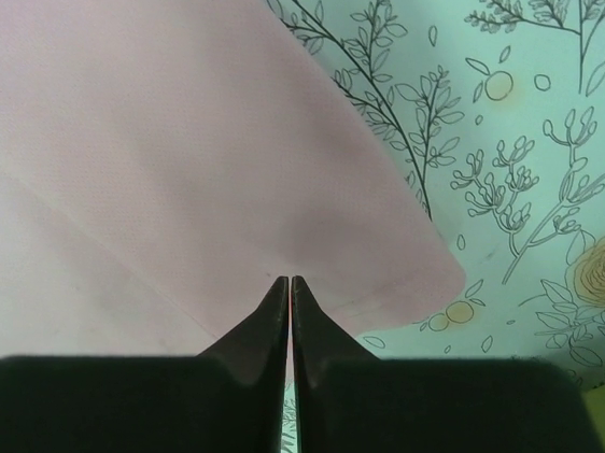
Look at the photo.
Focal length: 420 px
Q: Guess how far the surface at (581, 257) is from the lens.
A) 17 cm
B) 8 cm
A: A) 17 cm
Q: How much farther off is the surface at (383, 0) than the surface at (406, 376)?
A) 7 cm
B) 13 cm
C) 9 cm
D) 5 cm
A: C) 9 cm
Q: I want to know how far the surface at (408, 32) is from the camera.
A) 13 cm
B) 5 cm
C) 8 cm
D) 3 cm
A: A) 13 cm
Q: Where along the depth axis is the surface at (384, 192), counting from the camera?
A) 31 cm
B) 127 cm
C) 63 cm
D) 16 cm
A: D) 16 cm
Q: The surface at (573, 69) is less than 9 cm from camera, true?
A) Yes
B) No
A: B) No
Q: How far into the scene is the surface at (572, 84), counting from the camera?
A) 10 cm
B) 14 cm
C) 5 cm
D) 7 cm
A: B) 14 cm
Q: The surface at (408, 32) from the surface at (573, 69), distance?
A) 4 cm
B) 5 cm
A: B) 5 cm
